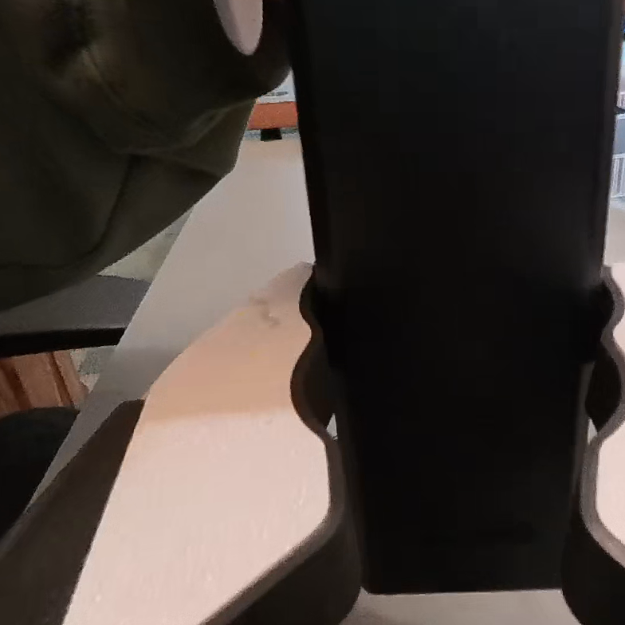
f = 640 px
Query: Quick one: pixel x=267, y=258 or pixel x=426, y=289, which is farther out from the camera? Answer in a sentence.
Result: I'd go with pixel x=267, y=258.
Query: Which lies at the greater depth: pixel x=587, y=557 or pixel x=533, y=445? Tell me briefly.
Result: pixel x=533, y=445
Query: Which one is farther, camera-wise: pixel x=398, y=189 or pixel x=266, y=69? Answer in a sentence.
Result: Pixel x=266, y=69 lies farther out.
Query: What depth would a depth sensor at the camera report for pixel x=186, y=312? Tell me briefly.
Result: Somewhere near 41.9 centimetres.
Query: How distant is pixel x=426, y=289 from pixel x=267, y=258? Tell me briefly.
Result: approx 38.2 centimetres
